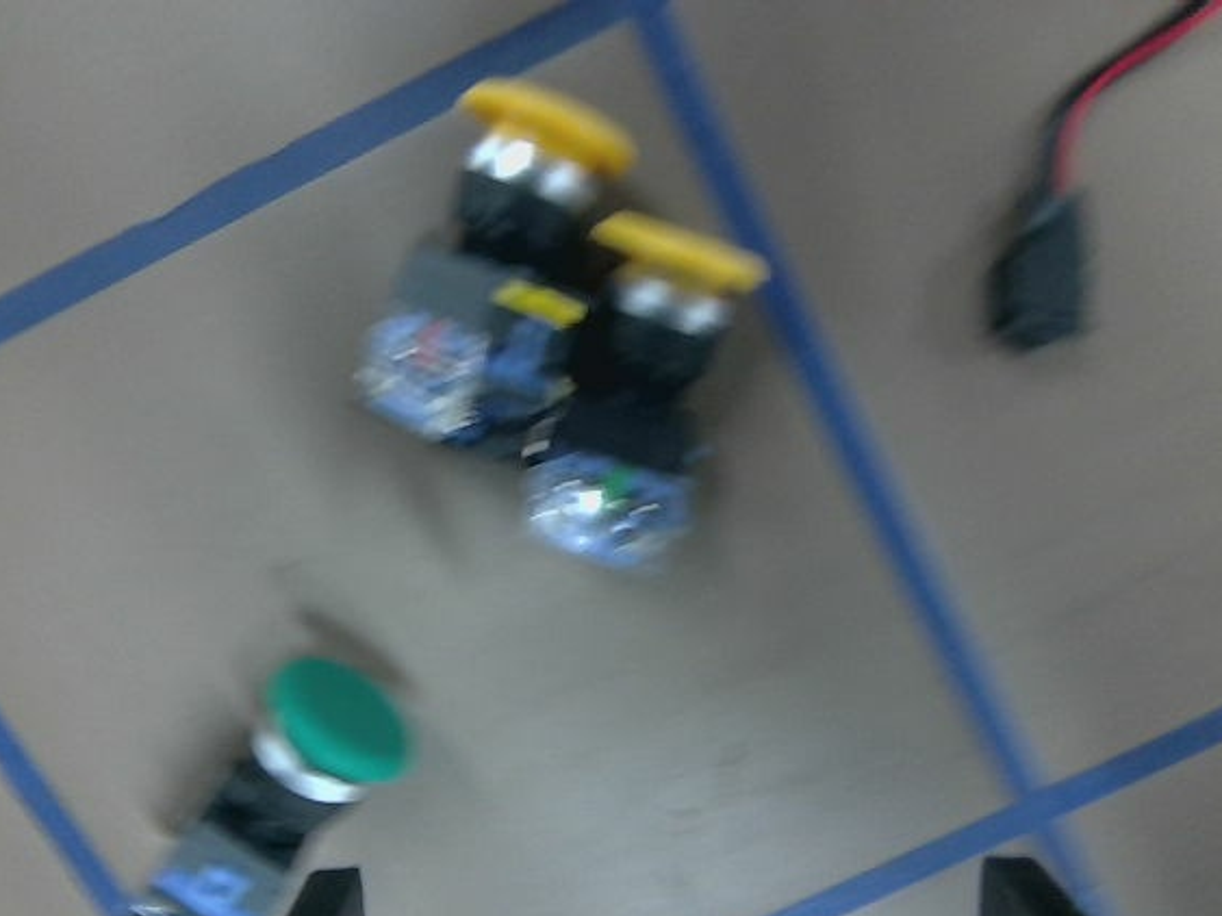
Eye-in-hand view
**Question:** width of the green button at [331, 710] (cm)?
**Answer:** Side to side, the width of the green button at [331, 710] is about 3.7 centimetres.

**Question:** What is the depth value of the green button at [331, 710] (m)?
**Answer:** In this image, the depth of the green button at [331, 710] is roughly 0.238 metres.

